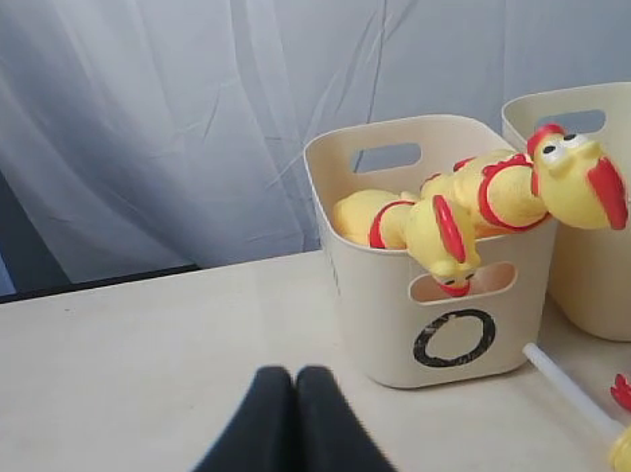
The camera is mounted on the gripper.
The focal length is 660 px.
Between the surface at 545,15 and the surface at 61,404, the one lying at greater depth is the surface at 545,15.
The depth of the surface at 14,424 is 558 mm.
The z-distance from the camera to the surface at 573,105 is 731 mm.
The depth of the surface at 308,456 is 87 mm.
